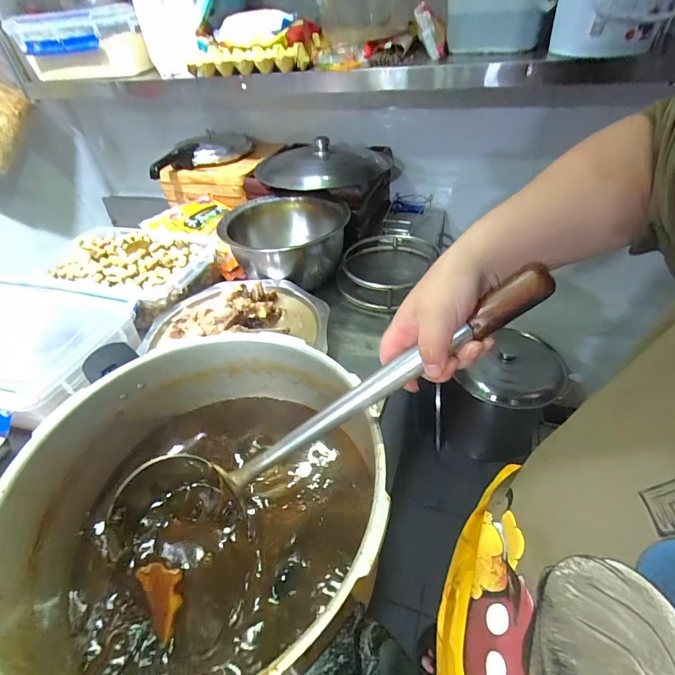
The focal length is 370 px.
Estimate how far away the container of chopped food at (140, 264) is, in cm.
83.0
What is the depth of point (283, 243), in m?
0.798
